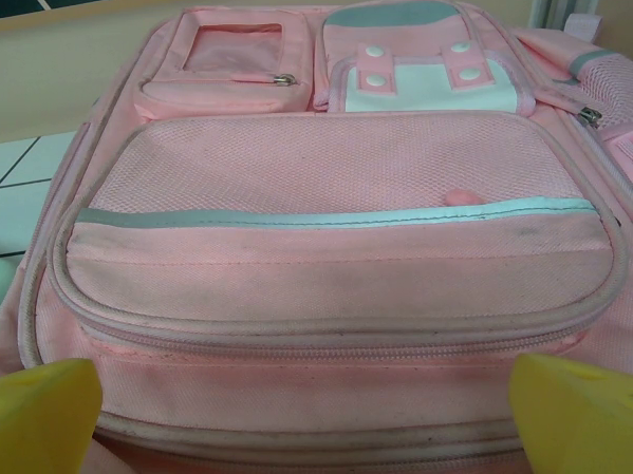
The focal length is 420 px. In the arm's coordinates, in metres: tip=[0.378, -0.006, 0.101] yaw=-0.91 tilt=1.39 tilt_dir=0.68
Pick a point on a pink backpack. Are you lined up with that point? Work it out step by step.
Pink backpack: at (337, 231)
Spot straight below the gripper: (324, 462)
Error right in the picture ≈ 0.012 m
Error up in the picture ≈ 0.078 m
Picture right, in the arm's axes = (cos(yaw), sin(yaw)) = (cos(-0.91), sin(-0.91)) = (0.614, -0.790)
Picture up, in the arm's axes = (-sin(yaw), cos(yaw)) = (0.790, 0.614)
Move = error right × picture right + error up × picture up = 0.012 × (0.614, -0.790) + 0.078 × (0.790, 0.614) = (0.069, 0.038) m
Goal = tip + move = (0.378, -0.006) + (0.069, 0.038) = (0.447, 0.032) m
Length of the move = √(0.069² + 0.038²) = 0.079 m
Lined up (within 0.02 m)? 0.079 ≥ 0.02, so no
